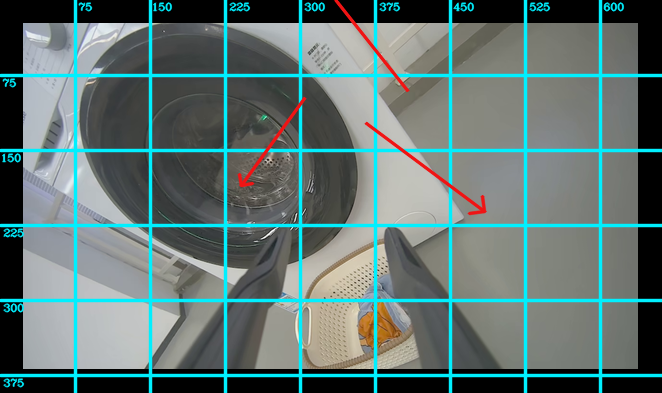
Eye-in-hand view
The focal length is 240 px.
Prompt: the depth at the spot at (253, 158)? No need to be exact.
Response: 466 mm

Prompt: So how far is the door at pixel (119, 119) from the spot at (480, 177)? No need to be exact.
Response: 744 mm

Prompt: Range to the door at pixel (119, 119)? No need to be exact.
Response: 359 mm

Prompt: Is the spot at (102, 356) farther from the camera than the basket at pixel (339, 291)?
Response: yes

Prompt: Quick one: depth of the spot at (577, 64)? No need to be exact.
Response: 579 mm

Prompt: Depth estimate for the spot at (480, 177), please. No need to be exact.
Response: 589 mm

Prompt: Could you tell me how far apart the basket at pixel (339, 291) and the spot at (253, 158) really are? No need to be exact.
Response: 385 mm

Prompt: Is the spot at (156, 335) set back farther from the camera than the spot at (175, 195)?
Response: yes

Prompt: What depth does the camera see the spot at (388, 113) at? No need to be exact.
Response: 384 mm

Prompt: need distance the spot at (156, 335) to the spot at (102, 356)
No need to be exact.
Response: 377 mm

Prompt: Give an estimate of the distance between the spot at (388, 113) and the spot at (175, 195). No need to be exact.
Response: 435 mm

